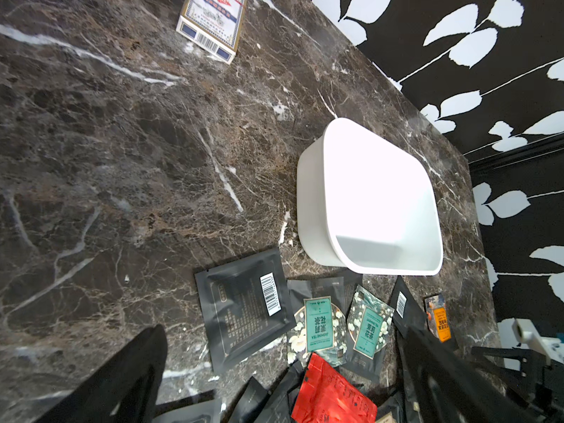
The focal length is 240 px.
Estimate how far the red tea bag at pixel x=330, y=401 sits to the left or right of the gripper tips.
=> 0.038 meters right to line up with the red tea bag at pixel x=330, y=401.
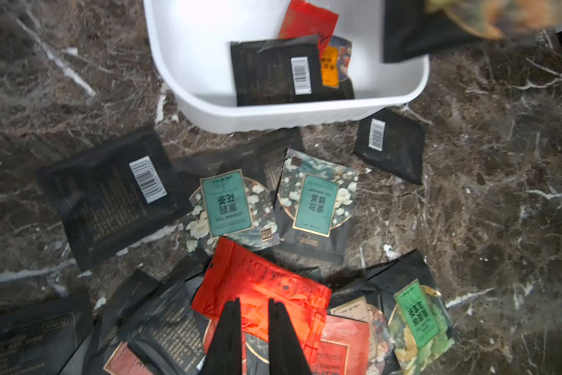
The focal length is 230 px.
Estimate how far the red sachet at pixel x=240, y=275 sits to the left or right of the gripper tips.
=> 0.016 meters left to line up with the red sachet at pixel x=240, y=275.
